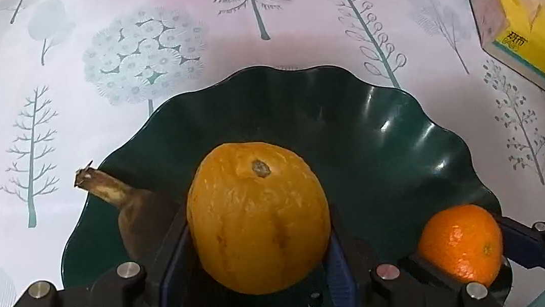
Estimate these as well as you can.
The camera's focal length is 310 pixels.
Going straight from the dark green wavy plate at (382, 161) to the wrinkled yellow-orange fruit at (259, 220) covers 4 inches.
The wrinkled yellow-orange fruit at (259, 220) measures 2 inches across.
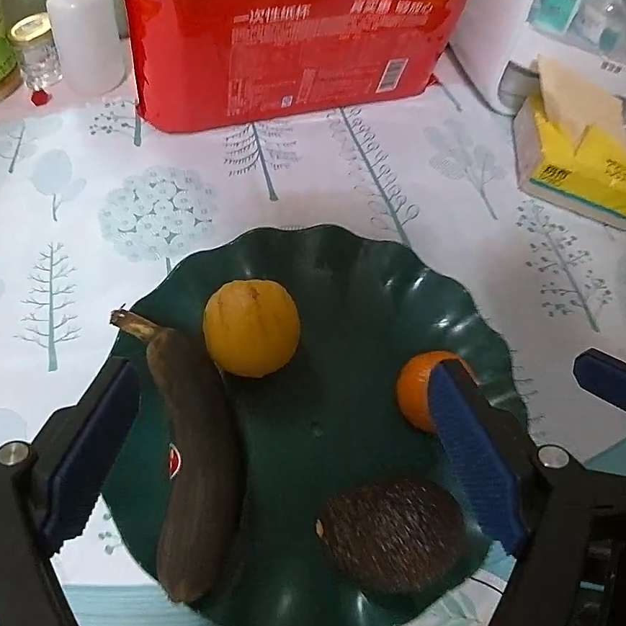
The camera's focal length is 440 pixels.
Going straight from the dark green wavy plate at (323, 426) to the yellow tissue pack at (591, 175) covers 12 inches.
